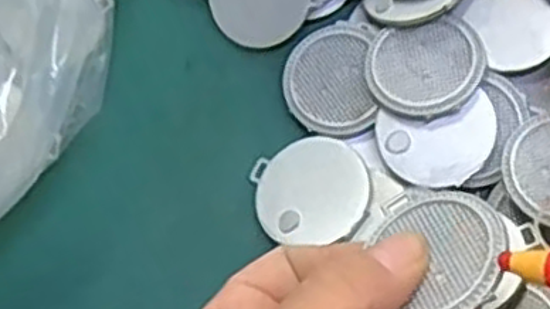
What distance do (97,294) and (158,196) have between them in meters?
0.041

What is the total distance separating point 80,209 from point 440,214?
144 mm

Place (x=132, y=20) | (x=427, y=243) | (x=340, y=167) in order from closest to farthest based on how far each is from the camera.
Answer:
(x=427, y=243), (x=340, y=167), (x=132, y=20)

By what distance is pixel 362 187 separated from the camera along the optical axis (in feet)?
0.984

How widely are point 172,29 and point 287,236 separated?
0.307ft

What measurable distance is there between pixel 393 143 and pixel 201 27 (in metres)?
0.087

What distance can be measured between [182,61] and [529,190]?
0.446 feet

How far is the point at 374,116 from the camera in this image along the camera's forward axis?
0.307 m

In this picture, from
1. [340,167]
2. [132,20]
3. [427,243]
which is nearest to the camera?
[427,243]

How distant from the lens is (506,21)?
0.989 feet

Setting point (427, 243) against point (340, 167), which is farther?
point (340, 167)

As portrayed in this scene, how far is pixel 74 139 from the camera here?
0.324 meters

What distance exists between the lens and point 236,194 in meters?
0.315

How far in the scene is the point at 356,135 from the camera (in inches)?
12.12

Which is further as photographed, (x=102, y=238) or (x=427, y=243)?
(x=102, y=238)

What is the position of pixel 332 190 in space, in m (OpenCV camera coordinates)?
(0.020, 0.012, 0.302)

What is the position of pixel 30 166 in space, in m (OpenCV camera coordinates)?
(-0.085, 0.004, 0.307)

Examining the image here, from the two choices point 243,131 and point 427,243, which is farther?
point 243,131

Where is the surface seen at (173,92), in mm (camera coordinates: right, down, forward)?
(-38, -23, 329)

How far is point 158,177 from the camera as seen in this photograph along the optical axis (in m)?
0.320

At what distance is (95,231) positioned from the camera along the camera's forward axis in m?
0.317

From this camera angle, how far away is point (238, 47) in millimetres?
328

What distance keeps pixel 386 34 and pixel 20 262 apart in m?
0.154
